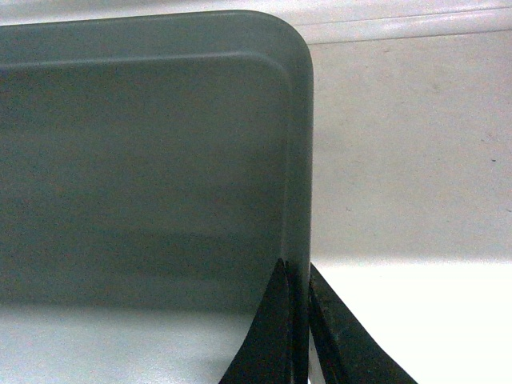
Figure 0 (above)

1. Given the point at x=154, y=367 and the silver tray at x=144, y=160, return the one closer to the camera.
The point at x=154, y=367
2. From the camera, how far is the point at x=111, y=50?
14.5 cm
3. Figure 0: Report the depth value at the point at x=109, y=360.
10.0 cm
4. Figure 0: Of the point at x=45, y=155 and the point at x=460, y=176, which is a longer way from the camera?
The point at x=460, y=176
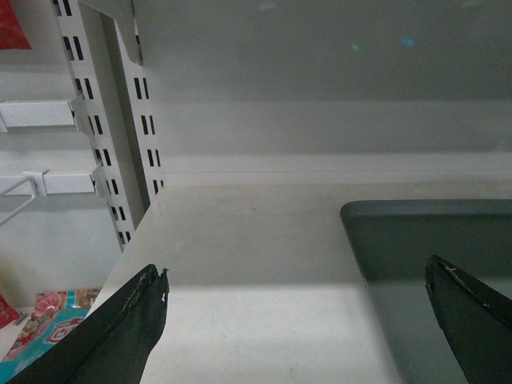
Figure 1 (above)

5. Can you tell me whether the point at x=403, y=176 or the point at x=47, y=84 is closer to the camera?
The point at x=47, y=84
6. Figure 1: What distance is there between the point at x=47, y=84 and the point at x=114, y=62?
8.8 cm
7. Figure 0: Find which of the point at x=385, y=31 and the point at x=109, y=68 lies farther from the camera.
The point at x=385, y=31
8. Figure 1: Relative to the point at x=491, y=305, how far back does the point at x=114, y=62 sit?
33.7 cm
